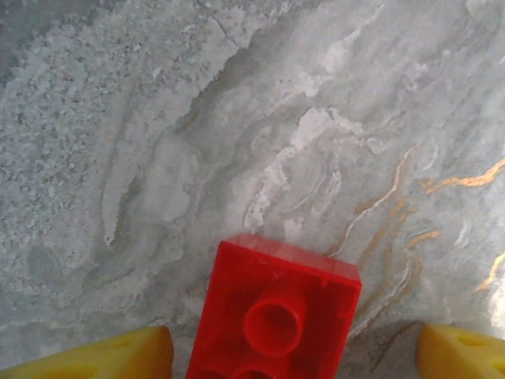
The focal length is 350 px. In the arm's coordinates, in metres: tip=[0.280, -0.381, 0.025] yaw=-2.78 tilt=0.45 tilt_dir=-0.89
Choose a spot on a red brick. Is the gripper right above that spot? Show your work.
Red brick: at (271, 347)
Spot straight below the gripper: (293, 345)
Error right in the picture ~ -0.002 m
Error up in the picture ~ 0.006 m
Picture right, in the arm's axes = (cos(yaw), sin(yaw)) = (cos(-2.78), sin(-2.78)) = (-0.935, -0.354)
Picture up, in the arm's axes = (-sin(yaw), cos(yaw)) = (0.354, -0.935)
Move = error right * picture right + error up * picture up = -0.002 * (-0.935, -0.354) + 0.006 * (0.354, -0.935) = (0.004, -0.005) m
New position = tip + move = (0.280, -0.381) + (0.004, -0.005) = (0.284, -0.386) m
Distance to move = sqrt(0.004**2 + (-0.005)**2) = 0.006 m
Lined up (within 0.02 m)? 0.006 < 0.02, so yes
